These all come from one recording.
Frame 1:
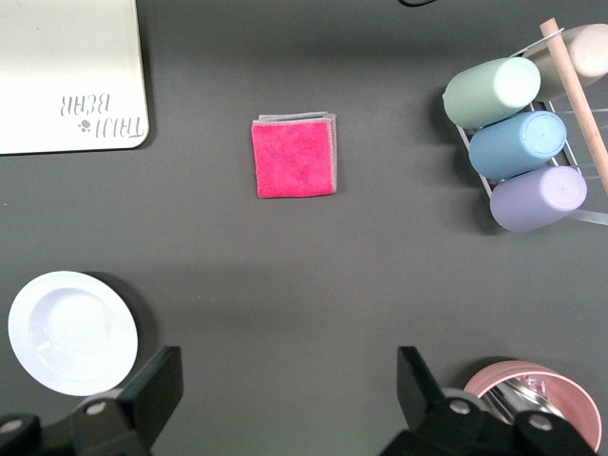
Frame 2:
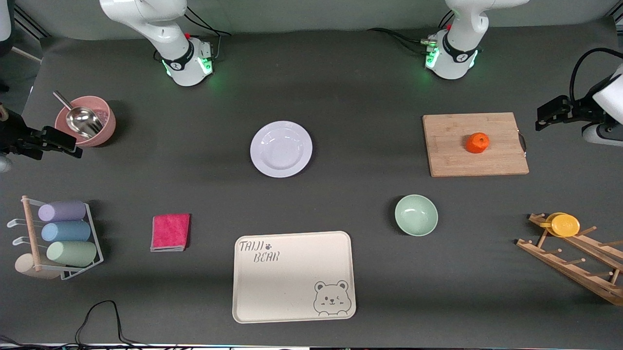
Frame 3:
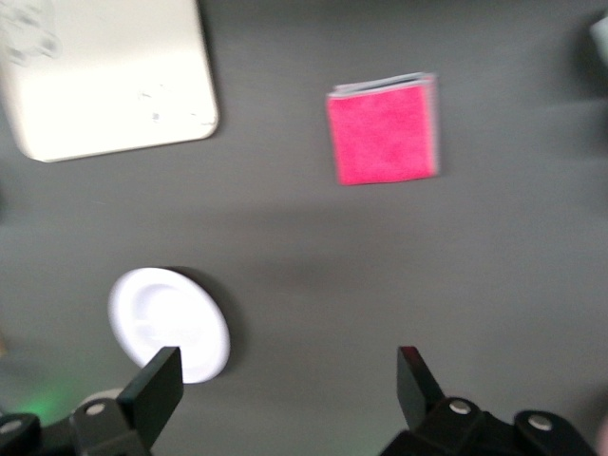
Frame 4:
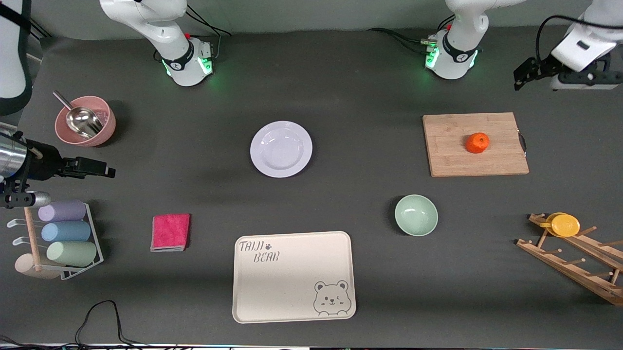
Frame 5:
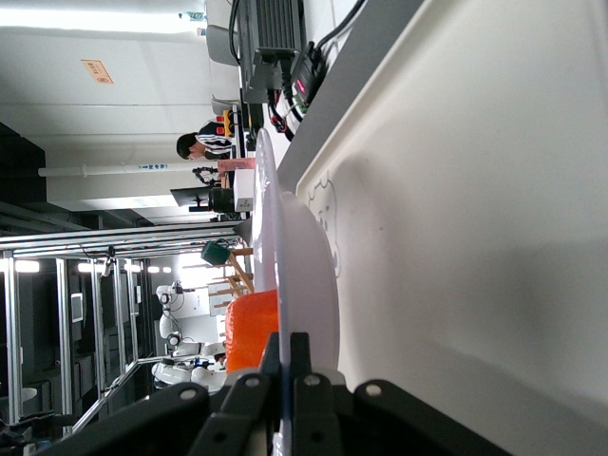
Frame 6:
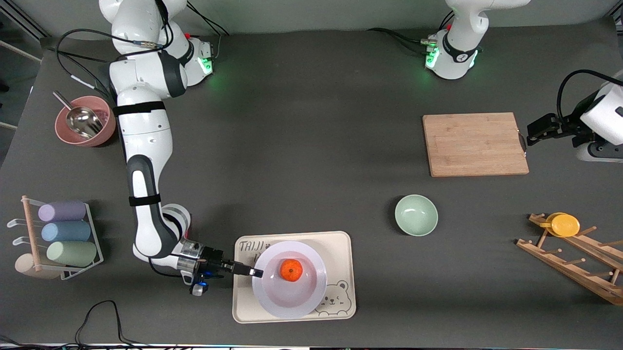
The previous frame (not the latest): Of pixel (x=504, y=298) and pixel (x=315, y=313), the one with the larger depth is pixel (x=315, y=313).
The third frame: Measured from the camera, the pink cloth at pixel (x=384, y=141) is 0.450 m away.
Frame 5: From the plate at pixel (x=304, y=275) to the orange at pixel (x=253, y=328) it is 0.046 m.
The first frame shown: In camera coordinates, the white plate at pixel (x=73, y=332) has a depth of 0.638 m.
